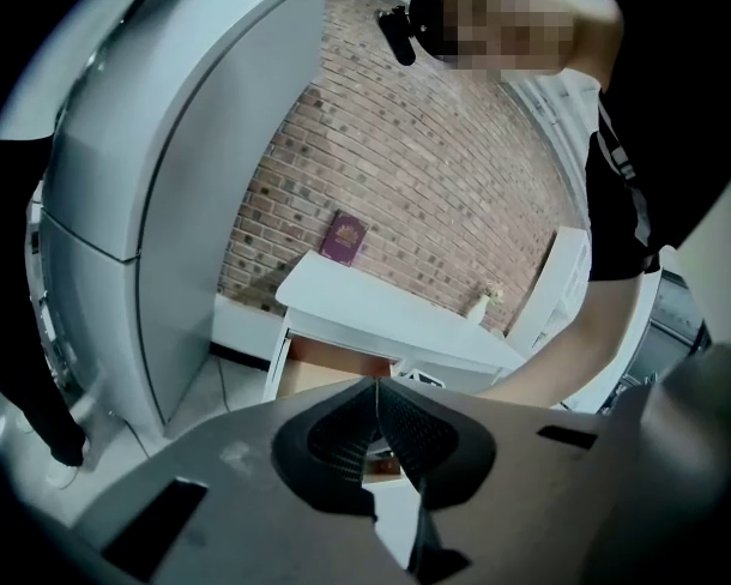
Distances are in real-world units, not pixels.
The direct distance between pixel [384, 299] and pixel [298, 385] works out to 15 inches.
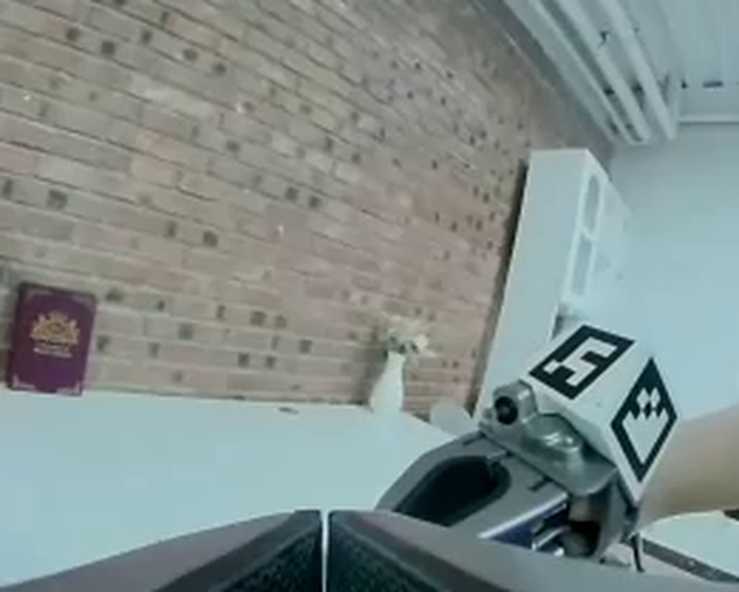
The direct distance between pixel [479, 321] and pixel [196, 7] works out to 59 inches.
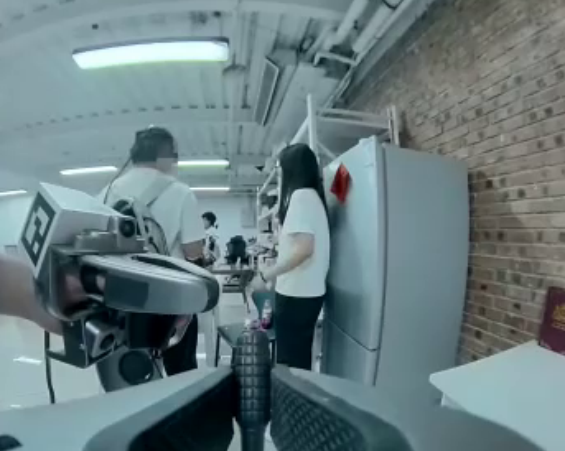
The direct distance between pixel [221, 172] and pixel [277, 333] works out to 124 inches.
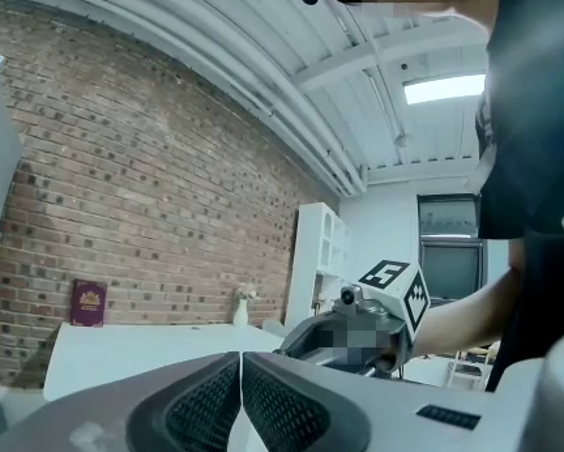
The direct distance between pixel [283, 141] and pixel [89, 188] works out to 70 inches.
